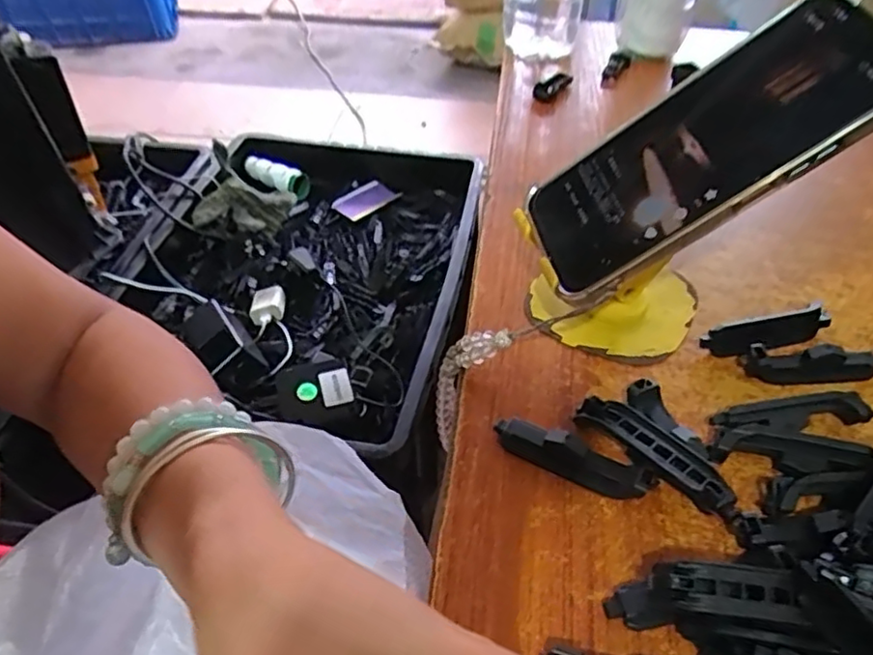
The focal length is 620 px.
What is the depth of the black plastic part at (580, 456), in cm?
28.0
